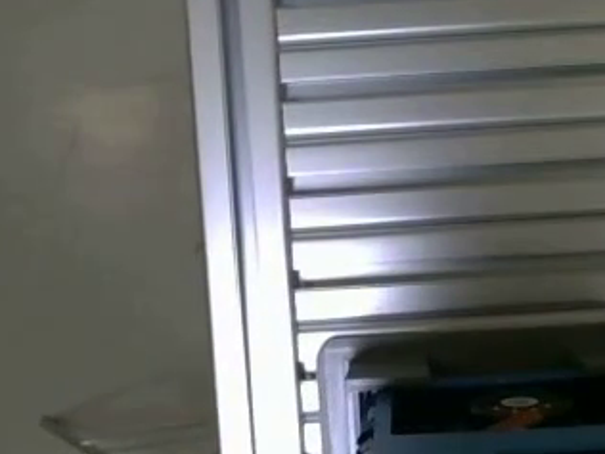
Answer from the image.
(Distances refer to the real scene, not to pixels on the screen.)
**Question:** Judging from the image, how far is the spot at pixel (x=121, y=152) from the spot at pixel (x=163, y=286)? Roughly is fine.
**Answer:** 22 centimeters

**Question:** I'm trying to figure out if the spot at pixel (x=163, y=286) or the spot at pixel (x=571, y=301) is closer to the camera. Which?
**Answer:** the spot at pixel (x=571, y=301)

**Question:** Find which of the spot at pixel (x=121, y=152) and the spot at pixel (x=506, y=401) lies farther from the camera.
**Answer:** the spot at pixel (x=121, y=152)

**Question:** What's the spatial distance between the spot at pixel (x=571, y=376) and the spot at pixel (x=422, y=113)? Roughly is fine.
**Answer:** 12 centimeters

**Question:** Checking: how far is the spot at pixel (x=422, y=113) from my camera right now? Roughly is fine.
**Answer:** 32 centimeters

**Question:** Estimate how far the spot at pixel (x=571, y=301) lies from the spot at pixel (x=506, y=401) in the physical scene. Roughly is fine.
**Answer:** 8 centimeters

